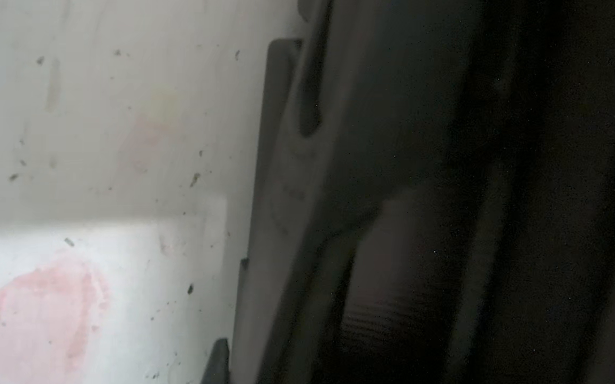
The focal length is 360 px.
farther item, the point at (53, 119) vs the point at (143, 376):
point at (143, 376)
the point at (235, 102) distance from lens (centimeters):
11.0
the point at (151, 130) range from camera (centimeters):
9.9
